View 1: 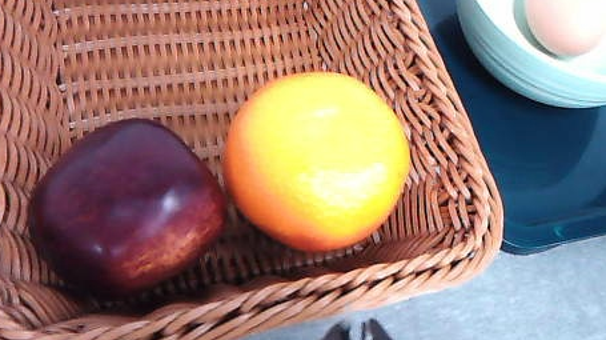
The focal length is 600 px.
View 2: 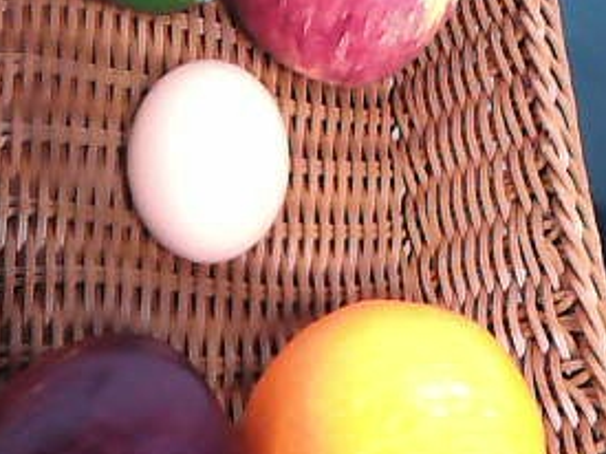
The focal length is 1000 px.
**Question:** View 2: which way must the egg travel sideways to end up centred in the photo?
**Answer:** right

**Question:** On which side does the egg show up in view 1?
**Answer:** right

